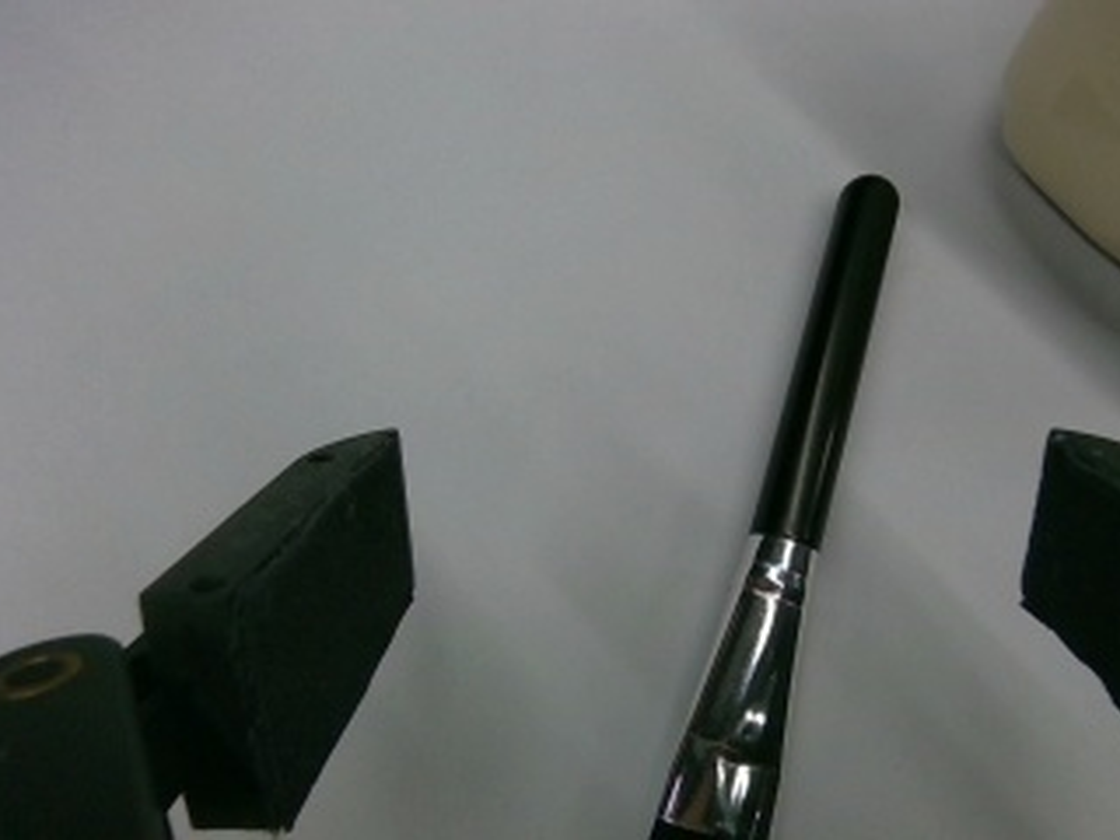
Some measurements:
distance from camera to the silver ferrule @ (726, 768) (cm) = 11.3
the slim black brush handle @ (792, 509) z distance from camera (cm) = 12.6
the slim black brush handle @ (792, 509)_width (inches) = 0.4
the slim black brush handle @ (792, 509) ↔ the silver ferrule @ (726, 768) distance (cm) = 4.1
